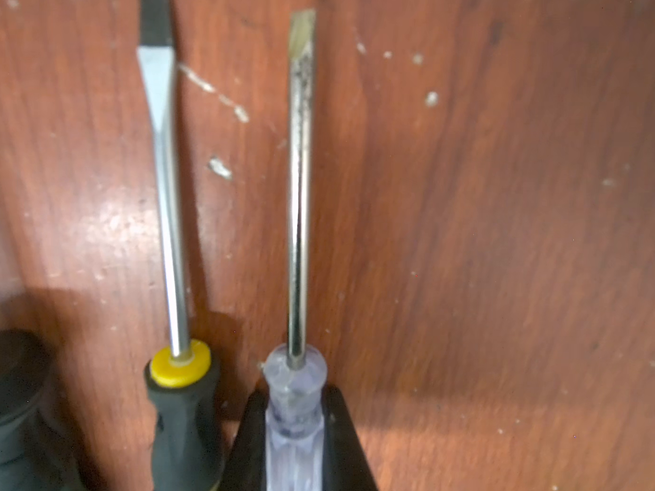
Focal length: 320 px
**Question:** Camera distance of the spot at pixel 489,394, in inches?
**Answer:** 3.9 inches

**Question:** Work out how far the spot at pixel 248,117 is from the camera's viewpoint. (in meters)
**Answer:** 0.062 meters

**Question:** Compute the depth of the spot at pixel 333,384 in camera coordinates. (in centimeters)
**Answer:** 9.2 centimeters

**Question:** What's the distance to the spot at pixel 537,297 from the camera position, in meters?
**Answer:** 0.086 meters

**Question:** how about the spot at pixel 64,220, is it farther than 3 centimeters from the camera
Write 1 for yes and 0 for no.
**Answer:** 1

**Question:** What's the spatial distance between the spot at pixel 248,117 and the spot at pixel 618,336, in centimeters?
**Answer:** 10.9 centimeters

